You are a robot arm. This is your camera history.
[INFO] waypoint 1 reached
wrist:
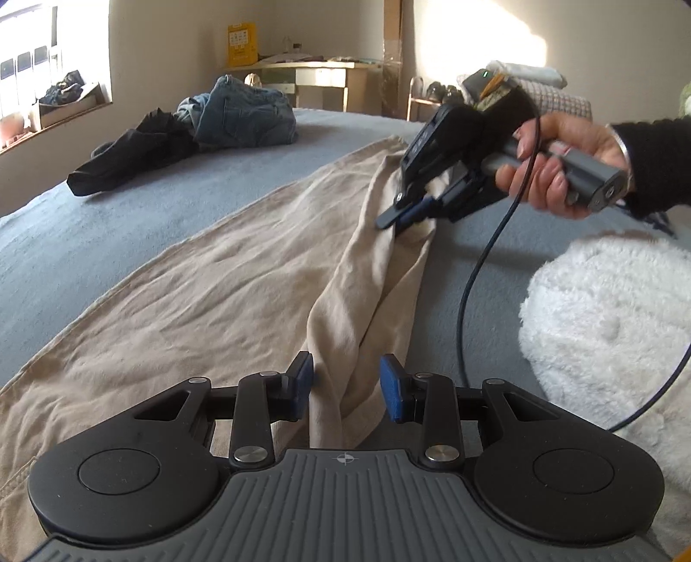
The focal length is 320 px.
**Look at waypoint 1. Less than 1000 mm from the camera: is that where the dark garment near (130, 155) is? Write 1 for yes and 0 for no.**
1

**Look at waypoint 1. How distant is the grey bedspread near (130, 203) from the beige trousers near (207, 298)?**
roughly 307 mm

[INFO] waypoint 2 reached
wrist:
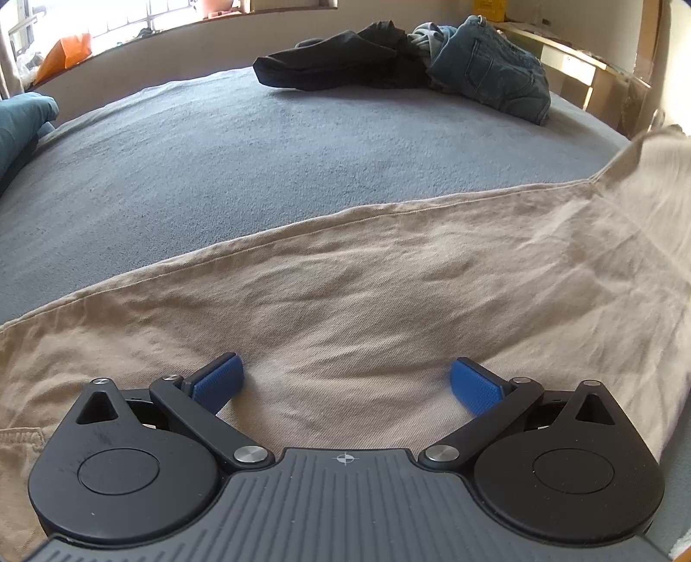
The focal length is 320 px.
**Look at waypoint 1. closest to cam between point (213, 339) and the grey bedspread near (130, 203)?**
point (213, 339)

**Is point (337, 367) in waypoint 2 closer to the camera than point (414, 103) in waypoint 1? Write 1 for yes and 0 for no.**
1

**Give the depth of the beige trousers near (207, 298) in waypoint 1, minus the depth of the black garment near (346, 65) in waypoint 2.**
-169 mm

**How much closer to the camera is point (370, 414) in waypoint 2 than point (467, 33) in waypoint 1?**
1134 mm

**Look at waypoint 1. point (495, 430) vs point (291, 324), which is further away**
point (291, 324)

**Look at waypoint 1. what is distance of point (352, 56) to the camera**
roughly 1566 mm

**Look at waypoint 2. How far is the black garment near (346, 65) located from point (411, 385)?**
roughly 466 mm

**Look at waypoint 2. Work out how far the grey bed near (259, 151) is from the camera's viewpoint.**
roughly 281 mm

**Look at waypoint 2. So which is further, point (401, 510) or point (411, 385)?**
point (411, 385)

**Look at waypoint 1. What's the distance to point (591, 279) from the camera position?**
roughly 177 mm

